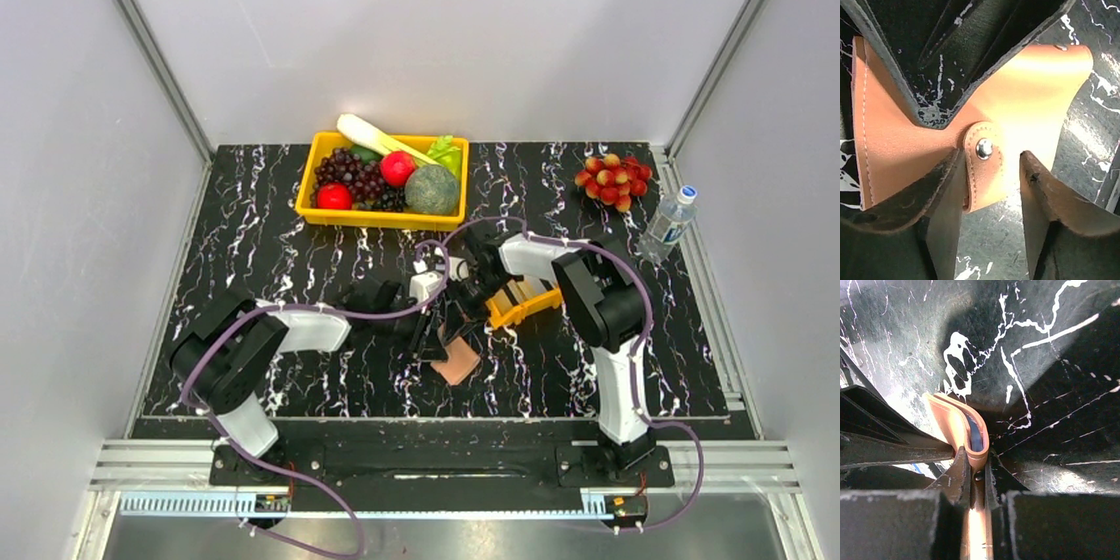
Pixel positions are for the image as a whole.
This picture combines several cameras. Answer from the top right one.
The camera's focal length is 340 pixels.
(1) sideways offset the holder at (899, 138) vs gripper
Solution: Left 3.6 cm
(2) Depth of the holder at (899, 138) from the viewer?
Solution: 13.4 cm
